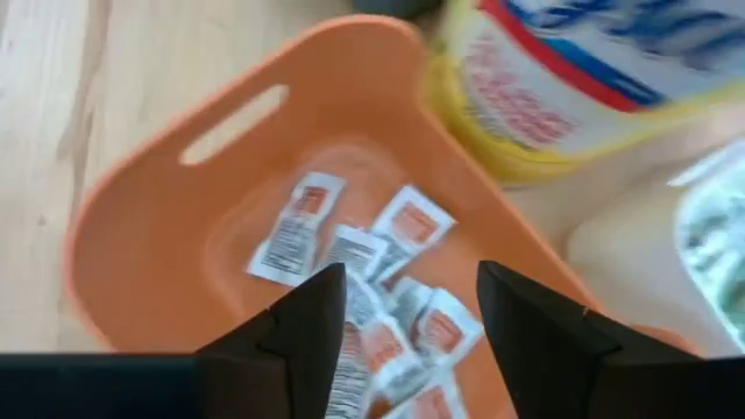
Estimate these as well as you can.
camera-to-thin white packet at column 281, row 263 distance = 18.4 cm
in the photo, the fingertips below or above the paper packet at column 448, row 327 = above
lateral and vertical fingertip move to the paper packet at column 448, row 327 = 2.8 cm right and 6.9 cm down
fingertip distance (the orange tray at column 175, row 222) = 10.5 cm
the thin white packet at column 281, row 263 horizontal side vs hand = left
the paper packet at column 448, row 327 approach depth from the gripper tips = 6.5 cm
